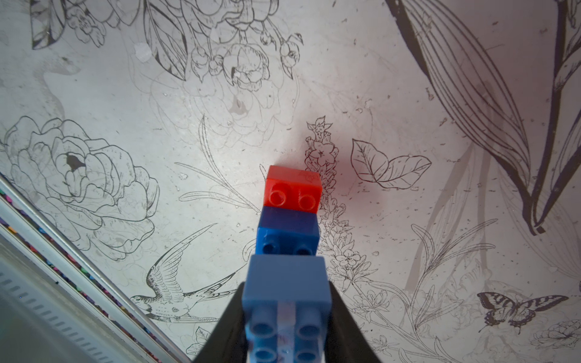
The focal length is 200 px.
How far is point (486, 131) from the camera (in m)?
0.152
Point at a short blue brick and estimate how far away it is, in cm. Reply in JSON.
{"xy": [287, 233], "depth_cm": 10.1}
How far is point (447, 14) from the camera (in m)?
0.125
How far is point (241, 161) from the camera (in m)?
0.169
